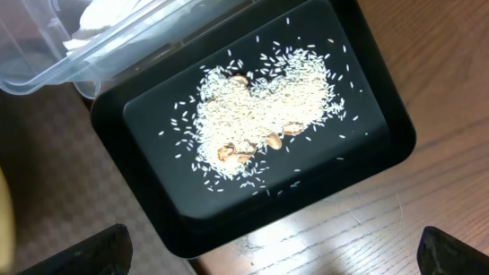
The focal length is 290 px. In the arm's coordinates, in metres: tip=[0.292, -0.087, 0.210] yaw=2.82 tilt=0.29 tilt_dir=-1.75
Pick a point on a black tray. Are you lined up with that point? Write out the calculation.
Black tray: pixel (200, 218)
Spot straight below the gripper: (281, 149)
Error right in the image ≈ -0.092 m
Error up in the image ≈ -0.082 m
Image right, in the arm's axes = (cos(yaw), sin(yaw)) = (cos(2.82), sin(2.82)) = (-0.949, 0.316)
Image up, in the arm's axes = (-sin(yaw), cos(yaw)) = (-0.316, -0.949)
Move = error right * image right + error up * image up = -0.092 * (-0.949, 0.316) + (-0.082) * (-0.316, -0.949) = (0.113, 0.049) m
Goal = tip + move = (0.292, -0.087) + (0.113, 0.049) = (0.405, -0.038) m
Distance to move = sqrt(0.113^2 + 0.049^2) = 0.123 m
Lined up (within 0.02 m)? 0.123 >= 0.02, so no
